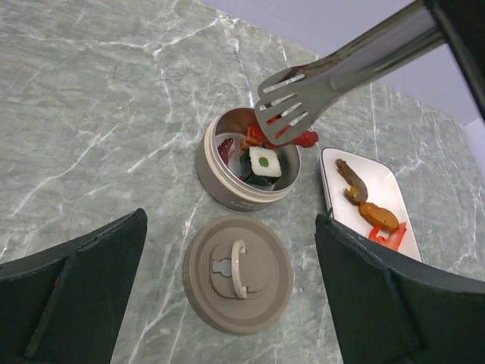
Still short of the white plate at column 377, row 177 after the jaws advance 0.3m straight ahead? (yes/no)
No
Compute the distance along the gripper's forward axis from the finger tips to the round beige lunch box at column 220, row 178. Answer in meters. Tell me briefly.
I'd say 0.114m.
Is the lid at column 238, row 273 less than 0.3m away from the gripper tips or not? (yes/no)
Yes
